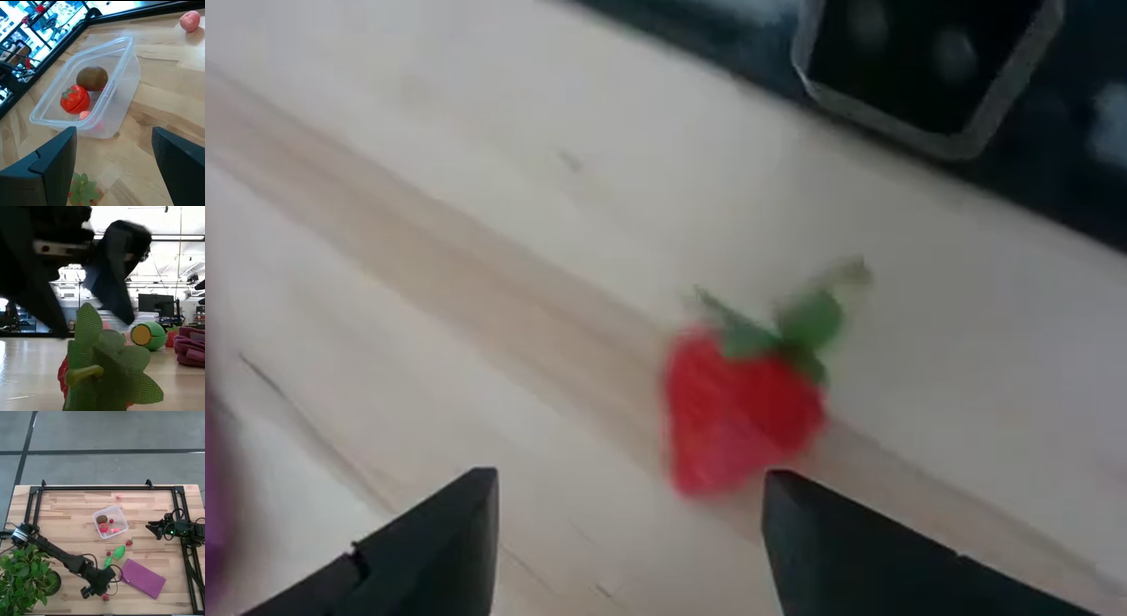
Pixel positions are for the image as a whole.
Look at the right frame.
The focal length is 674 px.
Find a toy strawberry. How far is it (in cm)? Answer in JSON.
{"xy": [745, 404], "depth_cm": 12.3}
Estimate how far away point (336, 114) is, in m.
0.197
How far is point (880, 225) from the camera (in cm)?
15.8
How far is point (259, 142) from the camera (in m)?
0.199
